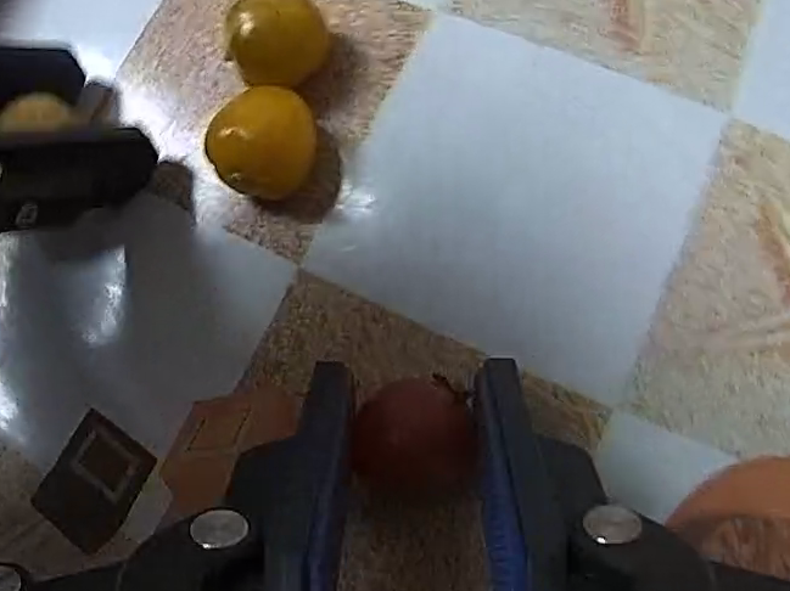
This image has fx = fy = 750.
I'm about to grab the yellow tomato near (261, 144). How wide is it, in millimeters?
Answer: Width-wise, the yellow tomato near (261, 144) comes in at 21 mm.
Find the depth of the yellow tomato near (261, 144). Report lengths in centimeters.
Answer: The camera is separated from the yellow tomato near (261, 144) by 13.7 cm.
